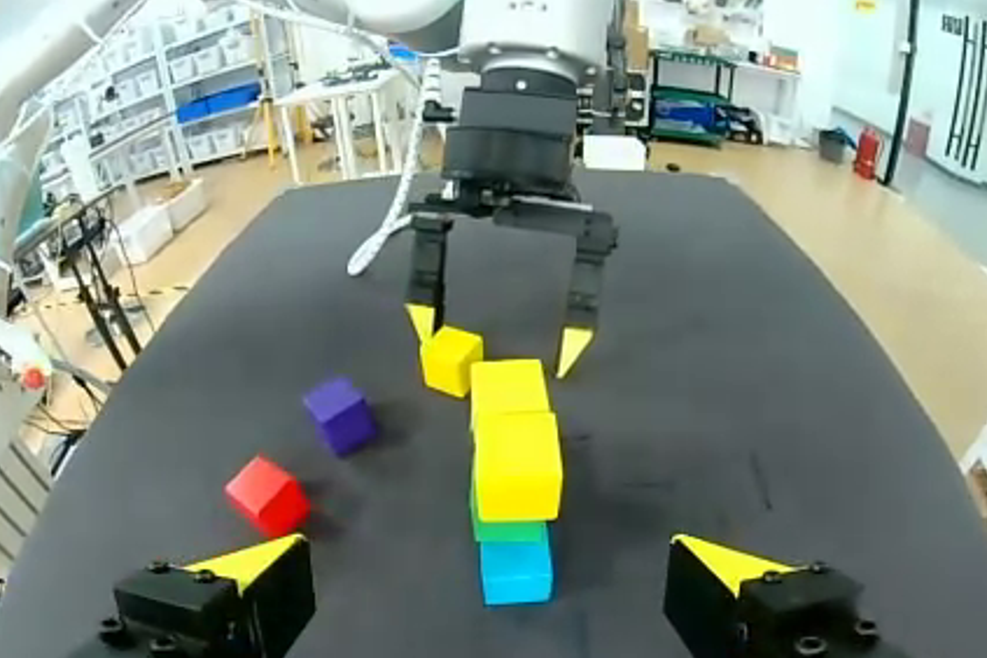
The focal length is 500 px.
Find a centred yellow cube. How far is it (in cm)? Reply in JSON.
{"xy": [516, 470], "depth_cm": 16.7}
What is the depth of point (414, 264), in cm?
32.5
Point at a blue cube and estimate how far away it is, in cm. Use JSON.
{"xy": [339, 409], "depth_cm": 27.3}
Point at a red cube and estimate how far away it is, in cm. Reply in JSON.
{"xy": [267, 493], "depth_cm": 22.7}
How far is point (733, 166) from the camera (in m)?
3.120
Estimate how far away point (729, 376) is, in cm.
32.7
